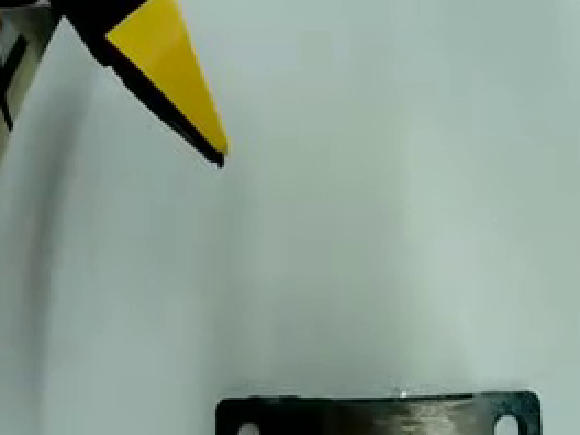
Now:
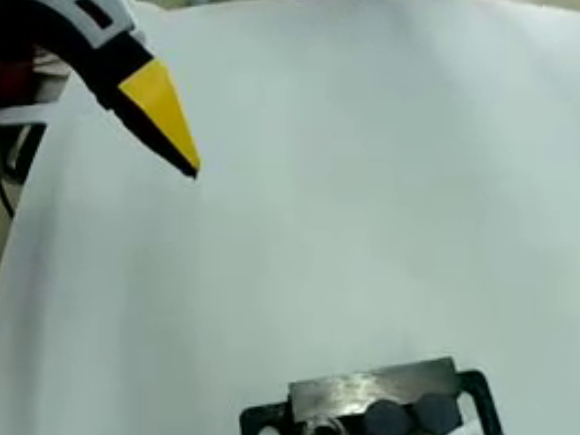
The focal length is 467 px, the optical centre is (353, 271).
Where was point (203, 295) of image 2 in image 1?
[202, 236]
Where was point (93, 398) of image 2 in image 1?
[71, 353]
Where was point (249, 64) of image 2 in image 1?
out of view
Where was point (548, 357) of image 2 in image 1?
out of view
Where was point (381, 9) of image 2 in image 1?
out of view
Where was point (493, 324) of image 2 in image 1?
[568, 322]
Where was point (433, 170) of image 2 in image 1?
[526, 90]
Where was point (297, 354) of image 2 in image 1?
[305, 330]
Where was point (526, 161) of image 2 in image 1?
out of view
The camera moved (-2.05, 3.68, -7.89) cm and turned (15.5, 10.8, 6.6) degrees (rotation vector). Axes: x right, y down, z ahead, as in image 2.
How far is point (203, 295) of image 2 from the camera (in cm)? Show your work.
Same point in image 1: (202, 236)
Lens distortion: too large to triangulate
Depth: about 28.2 cm
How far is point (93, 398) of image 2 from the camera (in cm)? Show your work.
Same point in image 1: (71, 353)
Lens distortion: too large to triangulate
Depth: about 23.8 cm
